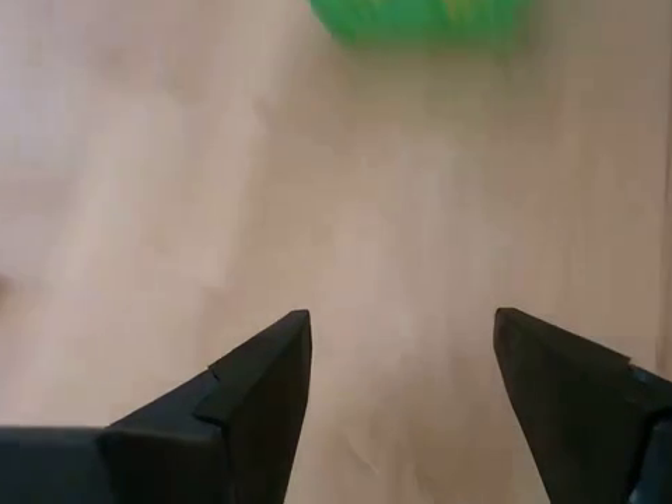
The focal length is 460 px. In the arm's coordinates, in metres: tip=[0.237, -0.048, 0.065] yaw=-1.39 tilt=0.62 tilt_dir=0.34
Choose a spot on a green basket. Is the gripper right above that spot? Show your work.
Green basket: at (375, 27)
Going straight down, the gripper lands at: (406, 353)
Error right in the image ≈ -0.010 m
Error up in the image ≈ 0.158 m
Image right, in the arm's axes = (cos(yaw), sin(yaw)) = (cos(-1.39), sin(-1.39)) = (0.180, -0.984)
Image up, in the arm's axes = (-sin(yaw), cos(yaw)) = (0.984, 0.180)
Move = error right · image right + error up · image up = -0.010 · (0.180, -0.984) + 0.158 · (0.984, 0.180) = (0.154, 0.038) m
Goal = tip + move = (0.237, -0.048) + (0.154, 0.038) = (0.391, -0.010) m
Distance to move = √(0.154² + 0.038²) = 0.159 m
Lined up (within 0.02 m)? 0.159 ≥ 0.02, so no
